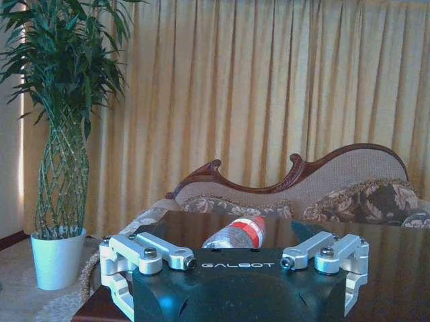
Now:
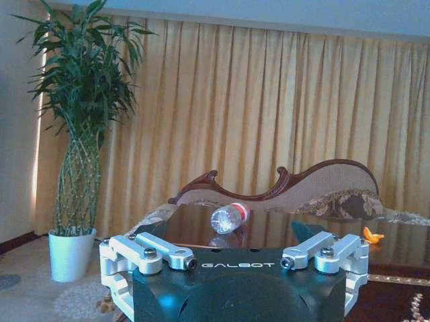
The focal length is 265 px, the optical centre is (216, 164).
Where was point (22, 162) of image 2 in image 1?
[4, 156]
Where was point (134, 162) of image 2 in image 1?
[129, 152]
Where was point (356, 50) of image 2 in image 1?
[379, 16]
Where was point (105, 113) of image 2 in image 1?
[87, 97]
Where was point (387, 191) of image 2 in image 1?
[413, 178]
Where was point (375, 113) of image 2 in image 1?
[400, 90]
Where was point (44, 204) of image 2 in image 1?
[32, 201]
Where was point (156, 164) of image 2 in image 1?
[153, 153]
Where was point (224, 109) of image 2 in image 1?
[228, 90]
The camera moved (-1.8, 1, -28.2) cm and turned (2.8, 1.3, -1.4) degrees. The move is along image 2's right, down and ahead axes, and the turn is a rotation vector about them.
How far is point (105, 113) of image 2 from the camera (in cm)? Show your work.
Match in image 1: (87, 97)
Lens distortion: small
Corrected for the turn = (87, 97) rotated by (-2.8, -1.3, 1.4) degrees = (83, 107)
Parallax in x = 83 - 105 = -22 px
Pixels from centre = 83 - 216 = -133 px
Depth = (focal length * move right - pixels from centre * move ahead) / parallax = (265 * (-1.8) - (-133) * (-28.2)) / (-22) = (-477 - 3750.6) / (-22) = -4227.6 / (-22) = 192.2 cm
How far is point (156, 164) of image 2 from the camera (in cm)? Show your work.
Match in image 1: (153, 153)
Lens distortion: small
Corrected for the turn = (153, 153) rotated by (-2.8, -1.3, 1.4) degrees = (147, 164)
Parallax in x = 147 - 156 = -9 px, too small to triangulate
Estimated depth: about 269.4 cm
